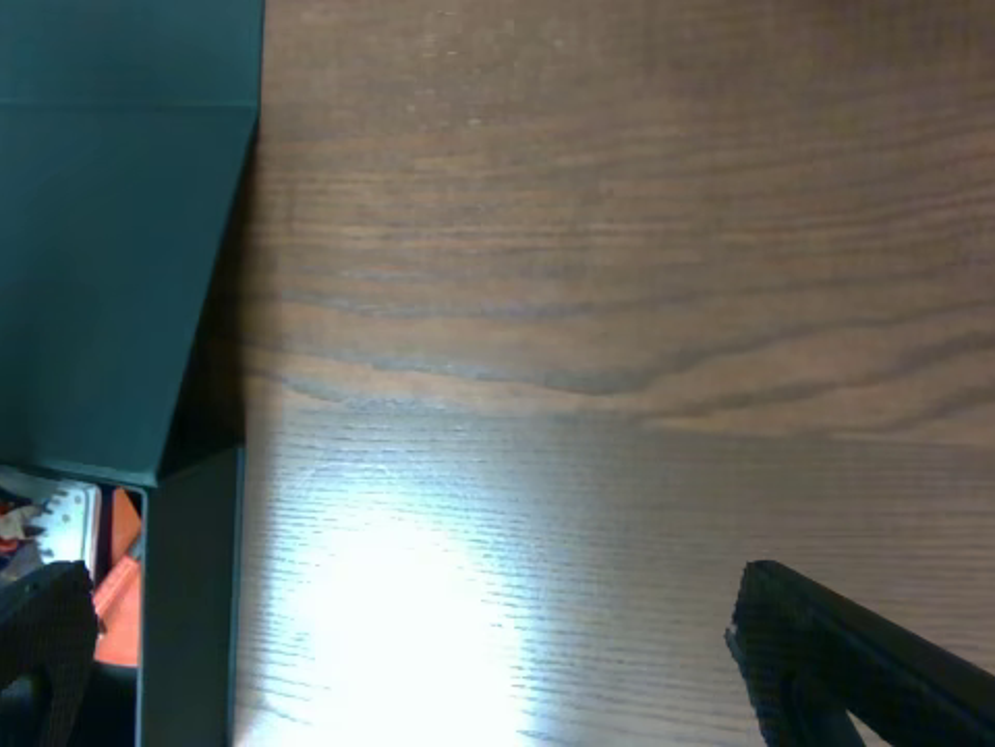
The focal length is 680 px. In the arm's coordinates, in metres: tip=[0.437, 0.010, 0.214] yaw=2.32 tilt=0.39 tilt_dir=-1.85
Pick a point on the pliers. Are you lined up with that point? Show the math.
Pliers: at (7, 519)
Spot straight below the gripper: (511, 401)
Offset right in the picture ≈ -0.253 m
Offset up in the picture ≈ -0.066 m
Picture right, in the arm's axes = (cos(yaw), sin(yaw)) = (cos(2.32), sin(2.32)) = (-0.681, 0.732)
Picture up, in the arm's axes = (-sin(yaw), cos(yaw)) = (-0.732, -0.681)
Move = offset right × picture right + offset up × picture up = -0.253 × (-0.681, 0.732) + (-0.066) × (-0.732, -0.681) = (0.221, -0.140) m
Goal = tip + move = (0.437, 0.010) + (0.221, -0.140) = (0.658, -0.130) m
Length of the move = √(0.221² + (-0.140)²) = 0.262 m
Lined up (within 0.02 m)? 0.262 ≥ 0.02, so no
